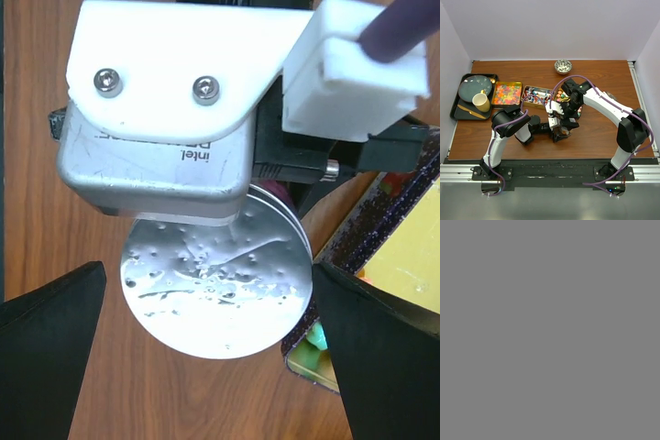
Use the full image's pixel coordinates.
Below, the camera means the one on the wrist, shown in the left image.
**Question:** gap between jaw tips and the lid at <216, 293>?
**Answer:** 0.017m.

